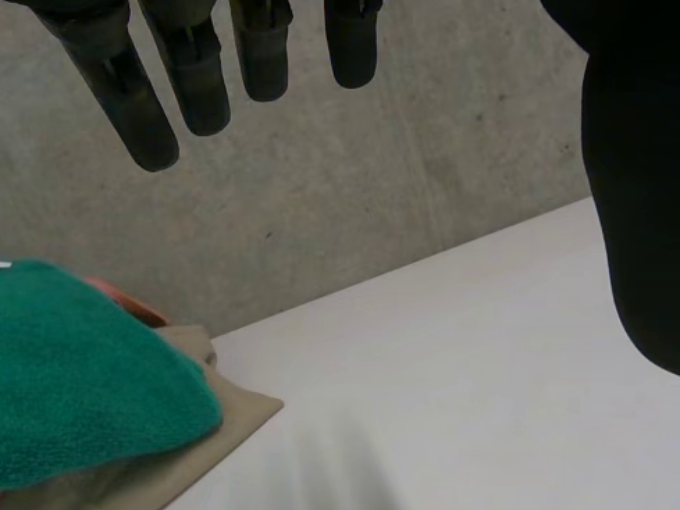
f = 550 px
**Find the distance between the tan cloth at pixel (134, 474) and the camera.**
13.9 inches.

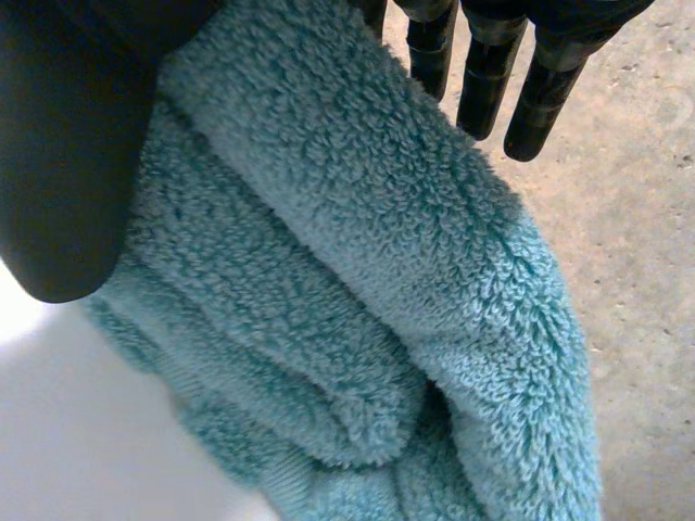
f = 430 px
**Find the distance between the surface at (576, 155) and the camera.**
18.3 inches.

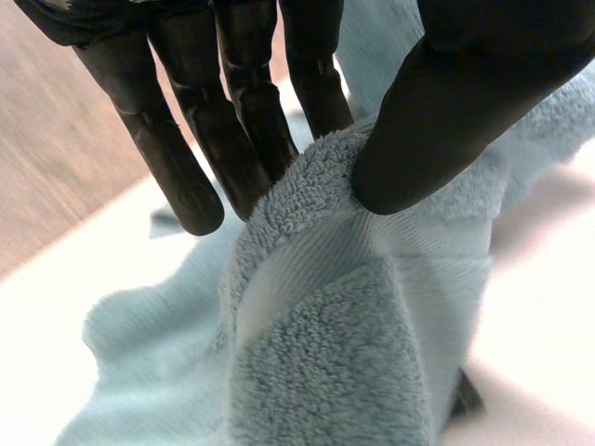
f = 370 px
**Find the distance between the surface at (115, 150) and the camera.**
27.6 inches.

